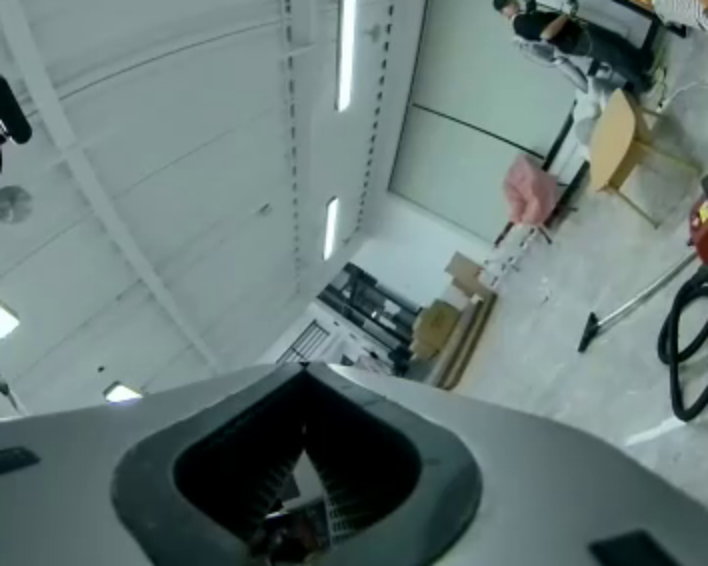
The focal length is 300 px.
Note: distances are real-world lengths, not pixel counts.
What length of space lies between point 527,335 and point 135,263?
343.8 centimetres

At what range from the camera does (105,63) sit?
0.979m

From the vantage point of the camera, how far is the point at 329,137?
10.649 feet

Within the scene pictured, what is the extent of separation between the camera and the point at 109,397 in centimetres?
209.7

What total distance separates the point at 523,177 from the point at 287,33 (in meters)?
3.265

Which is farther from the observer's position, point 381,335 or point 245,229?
point 381,335

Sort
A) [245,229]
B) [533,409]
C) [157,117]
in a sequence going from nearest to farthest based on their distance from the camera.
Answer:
[157,117] → [533,409] → [245,229]

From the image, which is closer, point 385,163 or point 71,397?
point 71,397

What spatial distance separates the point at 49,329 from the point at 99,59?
1871mm

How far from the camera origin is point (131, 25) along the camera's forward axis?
0.956 m

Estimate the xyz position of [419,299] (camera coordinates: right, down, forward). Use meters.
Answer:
(1.425, 0.365, 6.802)

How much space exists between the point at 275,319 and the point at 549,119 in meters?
4.792

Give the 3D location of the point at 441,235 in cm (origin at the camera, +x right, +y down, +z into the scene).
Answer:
(153.2, -80.3, 527.3)

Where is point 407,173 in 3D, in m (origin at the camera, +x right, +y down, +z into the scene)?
(0.931, -1.814, 4.899)

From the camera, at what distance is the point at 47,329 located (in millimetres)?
1531

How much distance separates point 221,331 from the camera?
3.620 metres

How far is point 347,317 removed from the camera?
6.870m

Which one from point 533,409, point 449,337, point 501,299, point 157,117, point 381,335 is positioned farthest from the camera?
point 381,335

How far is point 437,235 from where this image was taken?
17.488ft

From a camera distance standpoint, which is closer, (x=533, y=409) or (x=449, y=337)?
(x=533, y=409)

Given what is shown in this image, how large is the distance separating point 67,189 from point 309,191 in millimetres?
2463

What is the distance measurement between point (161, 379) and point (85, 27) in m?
3.464

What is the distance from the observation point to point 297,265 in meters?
4.484
